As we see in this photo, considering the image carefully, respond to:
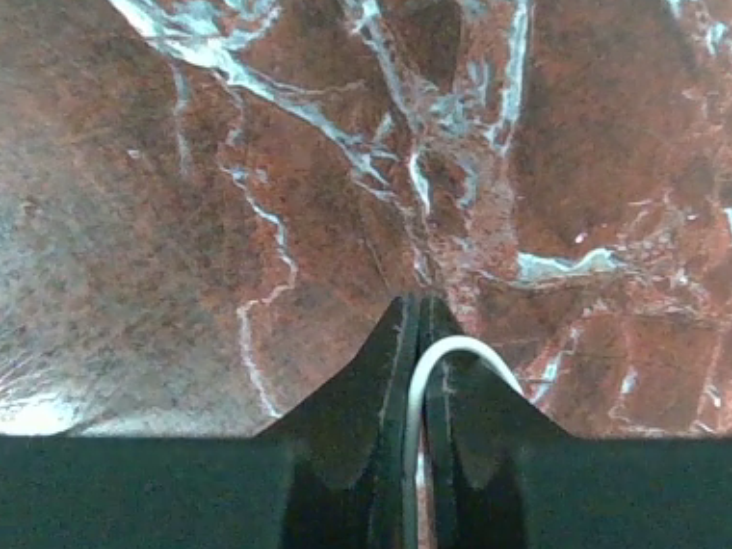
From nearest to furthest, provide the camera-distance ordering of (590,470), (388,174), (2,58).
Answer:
1. (590,470)
2. (2,58)
3. (388,174)

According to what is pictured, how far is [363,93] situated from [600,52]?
0.062 m

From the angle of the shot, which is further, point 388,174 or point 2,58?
point 388,174

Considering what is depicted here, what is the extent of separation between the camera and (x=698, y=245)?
0.203 metres

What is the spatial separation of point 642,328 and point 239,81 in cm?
12.6

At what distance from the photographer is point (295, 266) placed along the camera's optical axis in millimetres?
177

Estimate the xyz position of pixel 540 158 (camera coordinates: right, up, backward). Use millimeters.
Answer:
(44, 29, -185)

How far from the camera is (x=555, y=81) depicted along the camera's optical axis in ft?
0.591

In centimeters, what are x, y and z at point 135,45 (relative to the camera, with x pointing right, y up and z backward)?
(-4.7, 4.7, -15.6)

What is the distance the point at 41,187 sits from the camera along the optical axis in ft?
0.522

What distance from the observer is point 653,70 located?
0.186 meters

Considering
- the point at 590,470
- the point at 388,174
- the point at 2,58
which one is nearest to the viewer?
the point at 590,470

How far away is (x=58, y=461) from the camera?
3.5cm

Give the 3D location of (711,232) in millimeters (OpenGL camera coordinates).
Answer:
(97, 12, -203)

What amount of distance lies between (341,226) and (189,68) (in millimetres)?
49

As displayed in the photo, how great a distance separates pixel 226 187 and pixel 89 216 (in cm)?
2.9

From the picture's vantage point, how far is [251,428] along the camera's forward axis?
18.5 cm

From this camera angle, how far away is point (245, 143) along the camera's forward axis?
16.6 cm

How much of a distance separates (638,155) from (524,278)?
4.4 cm

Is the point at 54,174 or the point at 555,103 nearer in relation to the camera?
the point at 54,174

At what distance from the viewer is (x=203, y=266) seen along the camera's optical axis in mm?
172

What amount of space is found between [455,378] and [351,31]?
3.75 inches
